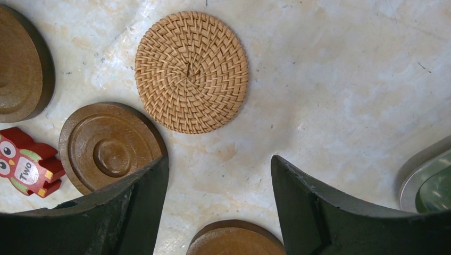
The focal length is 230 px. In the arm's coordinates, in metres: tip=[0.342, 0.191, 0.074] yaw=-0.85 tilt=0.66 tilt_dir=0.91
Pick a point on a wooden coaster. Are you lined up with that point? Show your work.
Wooden coaster: at (111, 143)
Going straight down, the gripper lands at: (229, 137)
Offset right in the picture ≈ -0.112 m
Offset up in the picture ≈ -0.009 m
Picture right, in the arm's axes = (cos(yaw), sin(yaw)) = (cos(-0.85), sin(-0.85)) = (0.660, -0.751)
Picture up, in the arm's axes = (-sin(yaw), cos(yaw)) = (0.751, 0.660)
Move = offset right · picture right + offset up · picture up = -0.112 · (0.660, -0.751) + (-0.009) · (0.751, 0.660) = (-0.081, 0.078) m
Target = tip + move = (0.342, 0.191) + (-0.081, 0.078) = (0.261, 0.269) m
Distance to move = √((-0.081)² + 0.078²) = 0.112 m
Lined up (within 0.02 m)? 0.112 ≥ 0.02, so no
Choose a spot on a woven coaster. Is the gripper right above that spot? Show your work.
Woven coaster: at (191, 76)
Going straight down, the gripper lands at: (229, 137)
Offset right in the picture ≈ -0.030 m
Offset up in the picture ≈ 0.053 m
Picture right, in the arm's axes = (cos(yaw), sin(yaw)) = (cos(-0.85), sin(-0.85)) = (0.660, -0.751)
Picture up, in the arm's axes = (-sin(yaw), cos(yaw)) = (0.751, 0.660)
Move = offset right · picture right + offset up · picture up = -0.030 · (0.660, -0.751) + 0.053 · (0.751, 0.660) = (0.020, 0.058) m
Target = tip + move = (0.342, 0.191) + (0.020, 0.058) = (0.362, 0.249) m
Distance to move = √(0.020² + 0.058²) = 0.061 m
Lined up (within 0.02 m)? 0.061 ≥ 0.02, so no
